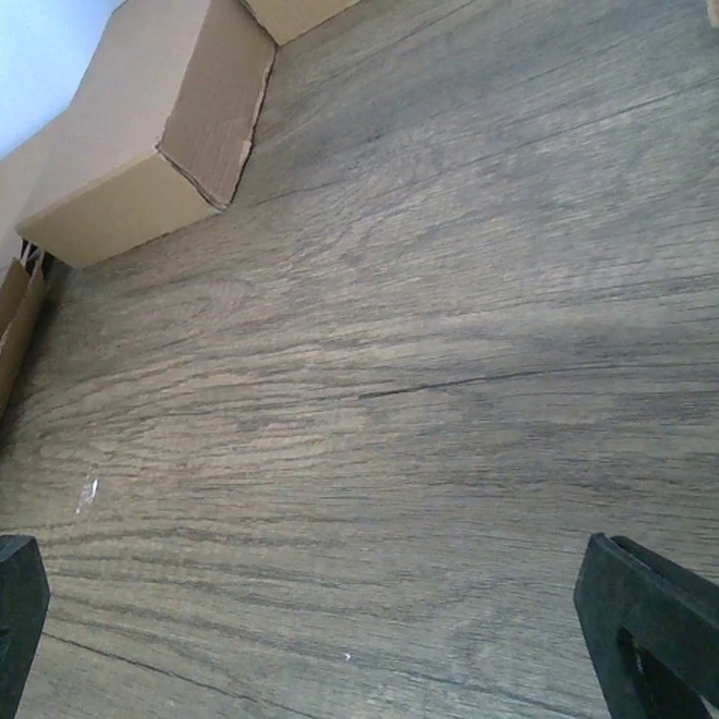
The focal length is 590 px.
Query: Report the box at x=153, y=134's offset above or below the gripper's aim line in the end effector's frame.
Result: 0.045 m up
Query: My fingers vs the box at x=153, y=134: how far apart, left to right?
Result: 0.099 m to the left
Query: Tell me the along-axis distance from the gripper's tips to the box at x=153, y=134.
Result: Approximately 0.317 m
